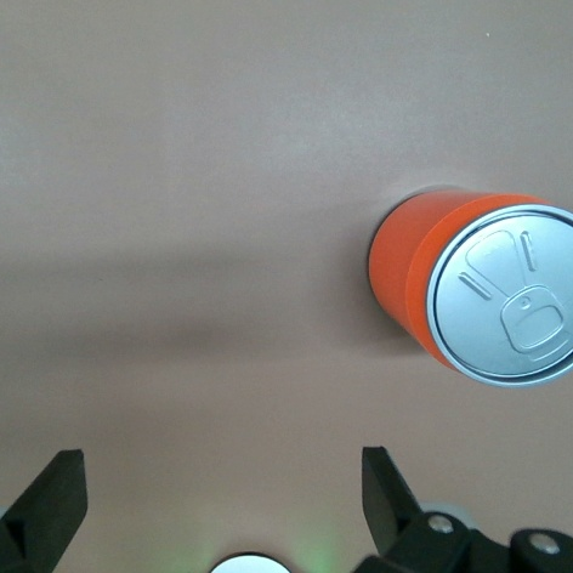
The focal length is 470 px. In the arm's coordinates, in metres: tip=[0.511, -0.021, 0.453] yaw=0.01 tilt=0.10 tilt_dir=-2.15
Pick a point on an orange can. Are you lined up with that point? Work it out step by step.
Orange can: pixel (499, 282)
Where the gripper would land: (262, 260)
Offset right in the picture ≈ 0.212 m
Offset up in the picture ≈ 0.009 m, after correcting for the viewing angle (in raw pixels, the point is below the landing spot)
Picture right, in the arm's axes = (cos(yaw), sin(yaw)) = (cos(0.01), sin(0.01)) = (1.000, 0.010)
Picture up, in the arm's axes = (-sin(yaw), cos(yaw)) = (-0.010, 1.000)
Move = offset right * picture right + offset up * picture up = 0.212 * (1.000, 0.010) + 0.009 * (-0.010, 1.000) = (0.212, 0.011) m
Goal = tip + move = (0.511, -0.021) + (0.212, 0.011) = (0.723, -0.010) m
Length of the move = sqrt(0.212^2 + 0.011^2) = 0.212 m
Lined up (within 0.02 m)? 0.212 >= 0.02, so no
